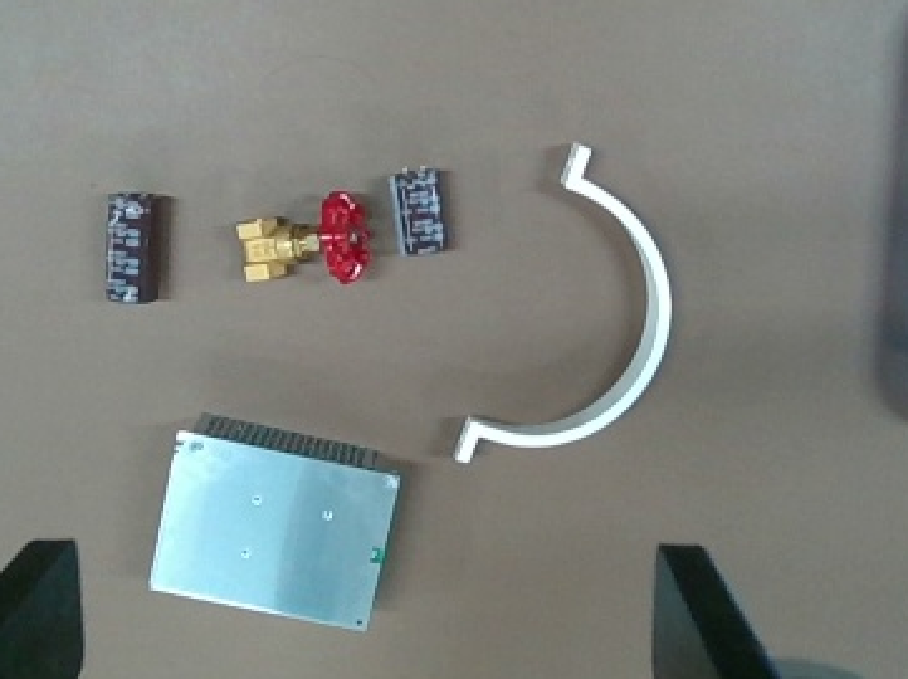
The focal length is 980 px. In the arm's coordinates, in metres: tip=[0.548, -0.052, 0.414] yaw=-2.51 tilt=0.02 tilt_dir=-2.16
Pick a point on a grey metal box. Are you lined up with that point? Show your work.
Grey metal box: pixel (277, 519)
Where the gripper would land: (396, 278)
Error right in the image: about -0.072 m
Error up in the image: about -0.133 m
Image right, in the arm's axes = (cos(yaw), sin(yaw)) = (cos(-2.51), sin(-2.51)) = (-0.807, -0.590)
Image up, in the arm's axes = (-sin(yaw), cos(yaw)) = (0.590, -0.807)
Move = error right * image right + error up * image up = -0.072 * (-0.807, -0.590) + (-0.133) * (0.590, -0.807) = (-0.020, 0.150) m
Goal = tip + move = (0.548, -0.052) + (-0.020, 0.150) = (0.528, 0.098) m
Length of the move = sqrt((-0.020)^2 + 0.150^2) = 0.151 m
Lined up (within 0.02 m)? 0.151 >= 0.02, so no
